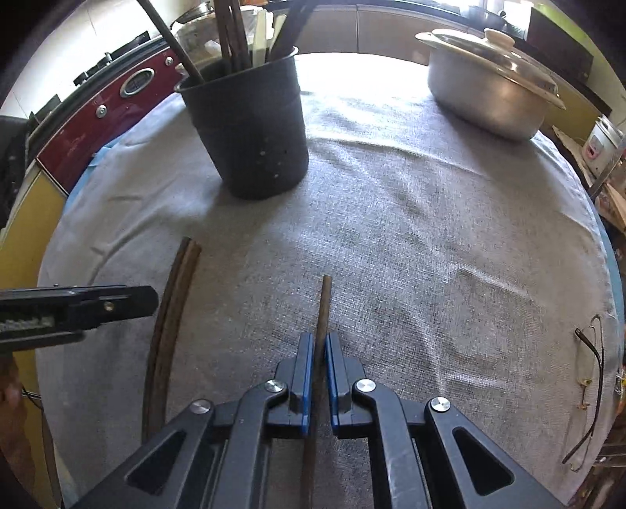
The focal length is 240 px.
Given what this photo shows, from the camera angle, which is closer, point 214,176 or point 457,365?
point 457,365

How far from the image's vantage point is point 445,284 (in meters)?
0.137

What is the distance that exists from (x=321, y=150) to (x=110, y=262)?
0.758ft

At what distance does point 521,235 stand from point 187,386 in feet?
0.904

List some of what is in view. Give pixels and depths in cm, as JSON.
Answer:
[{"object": "single dark chopstick", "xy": [324, 305], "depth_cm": 13.6}]

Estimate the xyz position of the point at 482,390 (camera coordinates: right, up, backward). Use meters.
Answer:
(0.100, -0.069, -0.107)

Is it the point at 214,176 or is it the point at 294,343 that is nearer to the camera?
the point at 294,343

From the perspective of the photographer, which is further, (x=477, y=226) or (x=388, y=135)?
(x=388, y=135)

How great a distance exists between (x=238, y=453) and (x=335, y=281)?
112 millimetres

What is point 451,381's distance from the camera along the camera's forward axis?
113 millimetres

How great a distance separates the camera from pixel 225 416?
0.210 ft

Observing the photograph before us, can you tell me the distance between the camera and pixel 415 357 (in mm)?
122

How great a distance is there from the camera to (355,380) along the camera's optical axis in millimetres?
84

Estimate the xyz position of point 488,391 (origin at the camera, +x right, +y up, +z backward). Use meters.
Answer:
(0.104, -0.071, -0.106)

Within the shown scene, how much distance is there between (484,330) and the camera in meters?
0.122

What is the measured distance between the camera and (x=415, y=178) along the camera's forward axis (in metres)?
0.175

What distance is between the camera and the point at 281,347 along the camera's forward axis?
132mm

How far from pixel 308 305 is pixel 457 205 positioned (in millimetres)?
139
